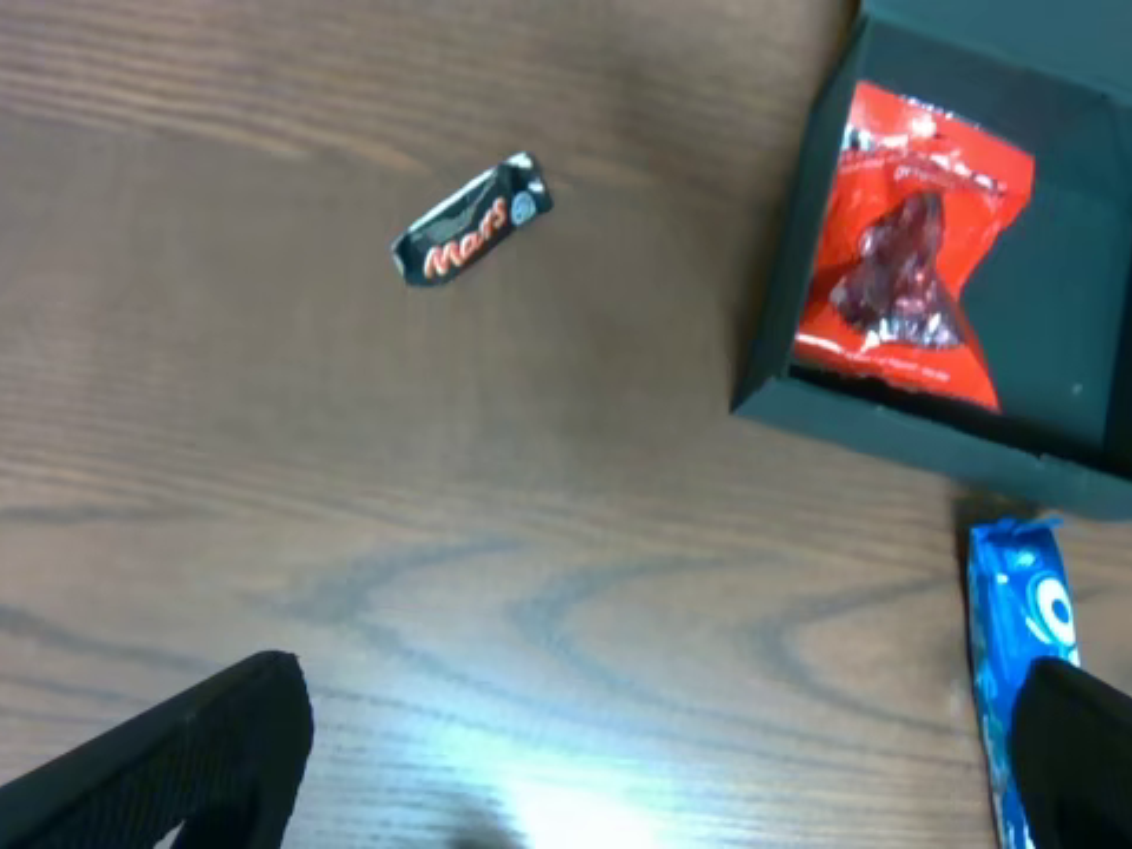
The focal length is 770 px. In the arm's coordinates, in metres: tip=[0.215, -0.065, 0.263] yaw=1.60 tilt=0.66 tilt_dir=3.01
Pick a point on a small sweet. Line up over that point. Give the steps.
Small sweet: at (451, 237)
Spot straight below the gripper: (576, 604)
Offset right in the picture ≈ -0.065 m
Offset up in the picture ≈ 0.170 m
Picture right, in the arm's axes = (cos(yaw), sin(yaw)) = (cos(1.60), sin(1.60)) = (-0.029, 1.000)
Picture up, in the arm's axes = (-sin(yaw), cos(yaw)) = (-1.000, -0.029)
Move = offset right × picture right + offset up × picture up = -0.065 × (-0.029, 1.000) + 0.170 × (-1.000, -0.029) = (-0.168, -0.070) m
New position = tip + move = (0.215, -0.065) + (-0.168, -0.070) = (0.047, -0.135) m
Length of the move = √((-0.168)² + (-0.070)²) = 0.182 m
Lined up already (within 0.02 m)? 0.182 ≥ 0.02, so no
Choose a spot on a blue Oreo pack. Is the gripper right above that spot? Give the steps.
Blue Oreo pack: at (1022, 633)
Spot straight below the gripper: (576, 604)
Offset right in the picture ≈ 0.200 m
Offset up in the picture ≈ -0.010 m
Picture right, in the arm's axes = (cos(yaw), sin(yaw)) = (cos(1.60), sin(1.60)) = (-0.029, 1.000)
Picture up, in the arm's axes = (-sin(yaw), cos(yaw)) = (-1.000, -0.029)
Move = offset right × picture right + offset up × picture up = 0.200 × (-0.029, 1.000) + (-0.010) × (-1.000, -0.029) = (0.004, 0.200) m
New position = tip + move = (0.215, -0.065) + (0.004, 0.200) = (0.219, 0.135) m
Length of the move = √(0.004² + 0.200²) = 0.200 m
Lined up (within 0.02 m)? 0.200 ≥ 0.02, so no
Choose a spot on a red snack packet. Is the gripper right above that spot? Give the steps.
Red snack packet: at (935, 180)
Spot straight below the gripper: (576, 604)
Offset right in the picture ≈ 0.163 m
Offset up in the picture ≈ 0.202 m
Picture right, in the arm's axes = (cos(yaw), sin(yaw)) = (cos(1.60), sin(1.60)) = (-0.029, 1.000)
Picture up, in the arm's axes = (-sin(yaw), cos(yaw)) = (-1.000, -0.029)
Move = offset right × picture right + offset up × picture up = 0.163 × (-0.029, 1.000) + 0.202 × (-1.000, -0.029) = (-0.207, 0.157) m
New position = tip + move = (0.215, -0.065) + (-0.207, 0.157) = (0.008, 0.092) m
Length of the move = √((-0.207)² + 0.157²) = 0.260 m
Lined up (within 0.02 m)? 0.260 ≥ 0.02, so no
